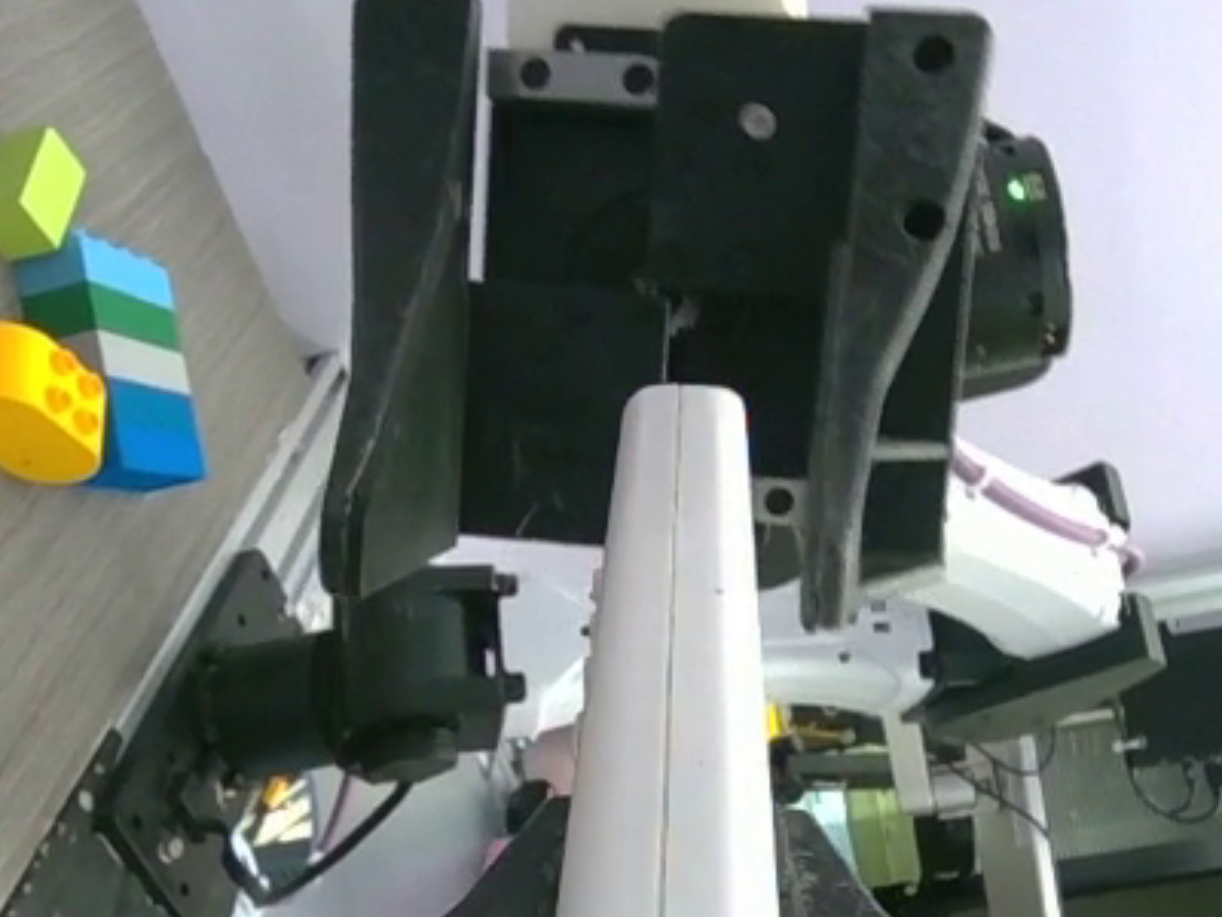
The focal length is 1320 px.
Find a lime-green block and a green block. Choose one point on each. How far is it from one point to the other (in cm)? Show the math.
Lime-green block: pixel (29, 187), depth ≈ 51.7 cm
Green block: pixel (84, 307), depth ≈ 53.0 cm
Offset in the image plane ≈ 4.7 cm
Depth offset = 53.0 - 51.7 = 1.3 cm
Straight-line distance = sqrt(offset in the image plane^2 + depth offset^2) = sqrt(4.7^2 + 1.3^2) = 4.9 cm
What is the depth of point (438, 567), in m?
0.574
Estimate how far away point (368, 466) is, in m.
0.189
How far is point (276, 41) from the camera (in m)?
0.710
